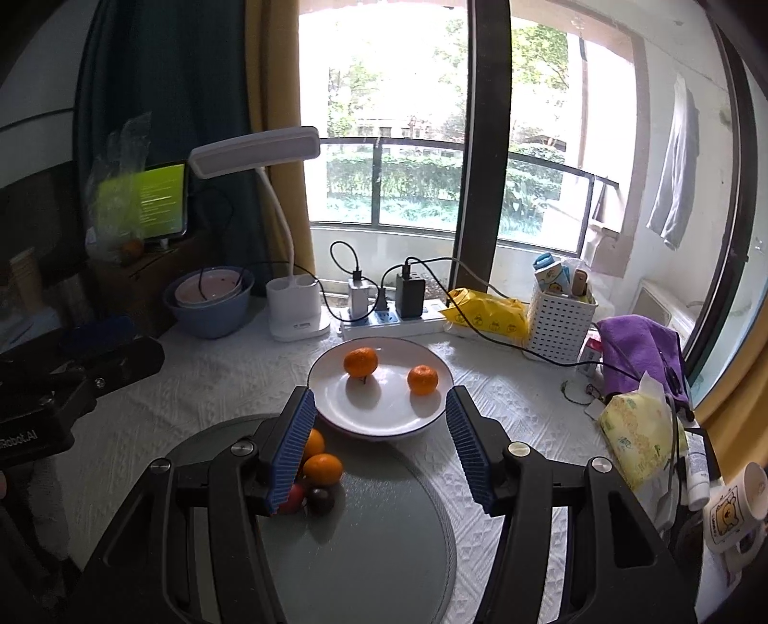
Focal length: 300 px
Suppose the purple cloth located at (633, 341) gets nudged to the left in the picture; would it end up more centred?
yes

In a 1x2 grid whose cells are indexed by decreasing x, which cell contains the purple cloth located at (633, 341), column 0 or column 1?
column 0

